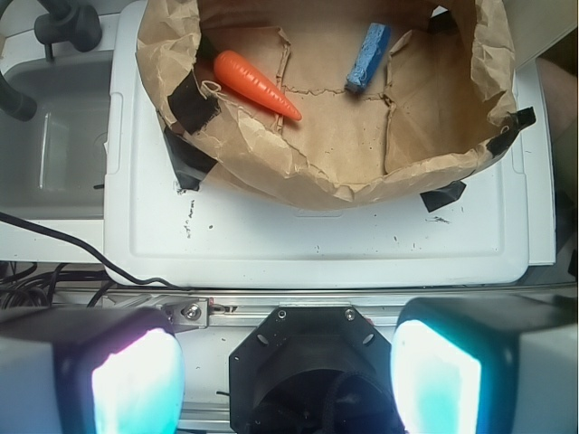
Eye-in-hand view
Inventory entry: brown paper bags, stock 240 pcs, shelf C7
Q: Using depth, how far is point column 384, row 103 from the blue sponge at column 368, row 57 (cm)?
A: 4.7
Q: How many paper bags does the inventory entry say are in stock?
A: 240 pcs
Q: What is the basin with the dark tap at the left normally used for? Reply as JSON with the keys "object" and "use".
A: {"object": "sink", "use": "washing hands and dishes"}
Q: Give an estimate of the distance between the white plastic lid at column 316, row 245 and the point at column 55, row 136. I need it in cm.
A: 28.9
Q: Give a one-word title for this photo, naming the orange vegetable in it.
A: Carrot
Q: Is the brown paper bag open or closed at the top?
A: The brown paper bag is open at the top.
